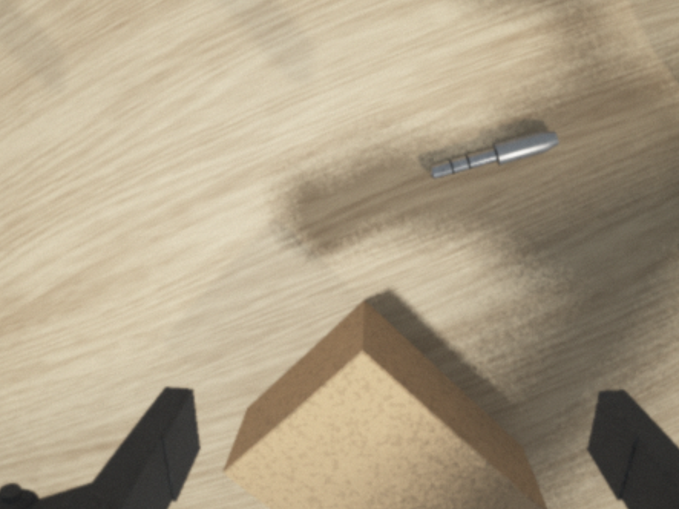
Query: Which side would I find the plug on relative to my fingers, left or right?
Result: Right.
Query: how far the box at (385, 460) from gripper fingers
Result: 9.6cm.
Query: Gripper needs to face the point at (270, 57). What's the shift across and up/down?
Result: 4.9cm left, 9.9cm up.
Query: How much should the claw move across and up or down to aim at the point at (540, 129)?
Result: 7.0cm right, 6.8cm up.
